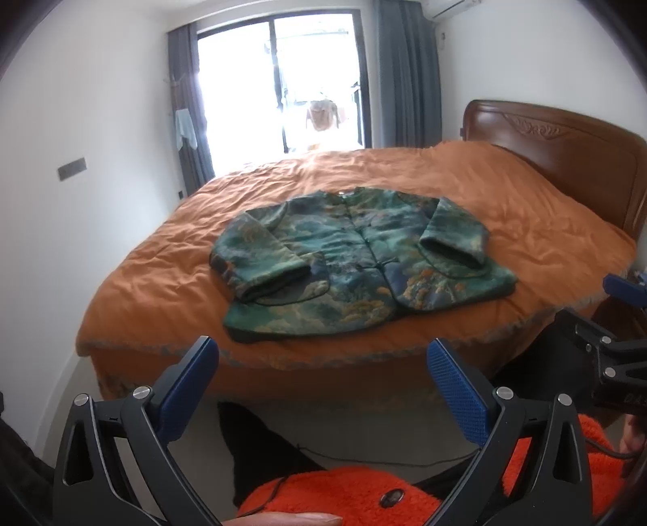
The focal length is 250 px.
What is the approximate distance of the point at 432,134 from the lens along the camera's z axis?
2458 millimetres

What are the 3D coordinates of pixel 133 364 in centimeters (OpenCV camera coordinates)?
(-40.0, 20.3, 39.0)

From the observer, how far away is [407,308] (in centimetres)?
36.9

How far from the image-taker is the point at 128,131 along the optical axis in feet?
4.264

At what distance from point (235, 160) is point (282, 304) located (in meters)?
2.889

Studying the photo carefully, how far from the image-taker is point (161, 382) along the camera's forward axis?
0.068m

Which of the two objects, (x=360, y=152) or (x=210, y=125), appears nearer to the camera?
(x=360, y=152)

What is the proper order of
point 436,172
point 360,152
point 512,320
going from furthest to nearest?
point 360,152
point 436,172
point 512,320

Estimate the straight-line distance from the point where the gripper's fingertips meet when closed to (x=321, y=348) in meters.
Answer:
0.251

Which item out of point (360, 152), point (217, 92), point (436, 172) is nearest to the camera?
point (436, 172)

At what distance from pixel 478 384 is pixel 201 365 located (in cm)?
10.8

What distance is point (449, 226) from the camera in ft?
1.777

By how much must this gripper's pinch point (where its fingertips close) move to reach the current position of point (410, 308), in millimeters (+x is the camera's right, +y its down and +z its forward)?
(137, 27, 234)

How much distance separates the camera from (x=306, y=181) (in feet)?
3.284

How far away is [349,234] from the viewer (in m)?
0.569

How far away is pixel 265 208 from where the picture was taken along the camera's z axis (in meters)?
0.694

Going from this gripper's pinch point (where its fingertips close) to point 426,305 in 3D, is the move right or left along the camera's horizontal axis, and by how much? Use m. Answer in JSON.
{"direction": "right", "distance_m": 0.164}

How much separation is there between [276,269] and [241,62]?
305.1 centimetres

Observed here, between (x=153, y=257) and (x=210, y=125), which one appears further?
(x=210, y=125)

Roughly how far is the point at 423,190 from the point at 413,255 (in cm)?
51.3

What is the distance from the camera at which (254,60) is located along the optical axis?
6.877 ft

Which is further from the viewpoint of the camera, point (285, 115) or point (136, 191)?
point (285, 115)

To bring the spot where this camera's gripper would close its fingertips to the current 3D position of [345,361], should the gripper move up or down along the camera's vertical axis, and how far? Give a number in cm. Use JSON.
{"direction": "down", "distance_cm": 10.7}

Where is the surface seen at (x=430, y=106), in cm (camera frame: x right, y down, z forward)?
(128.3, -191.2, 228.1)

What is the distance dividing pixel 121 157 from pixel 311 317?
1976 mm

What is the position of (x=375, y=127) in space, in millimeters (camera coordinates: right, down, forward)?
(633, -1658, 2550)

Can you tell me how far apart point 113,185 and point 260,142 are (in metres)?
1.869
